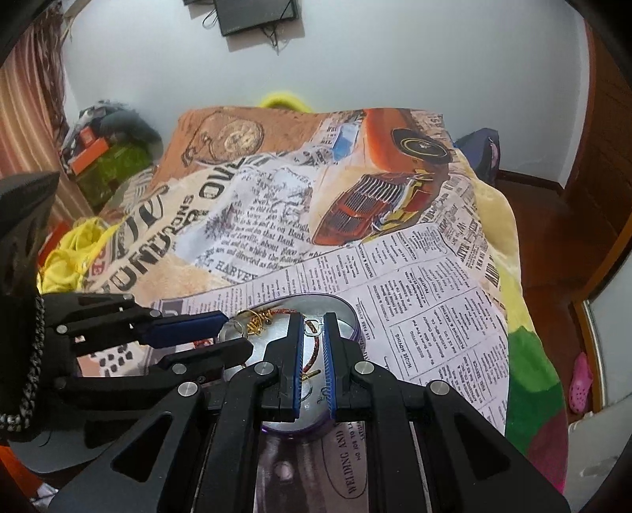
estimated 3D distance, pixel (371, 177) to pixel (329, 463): 32 cm
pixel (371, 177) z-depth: 31 cm
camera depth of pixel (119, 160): 112 cm
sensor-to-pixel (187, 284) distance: 24 cm
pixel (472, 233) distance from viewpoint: 25 cm
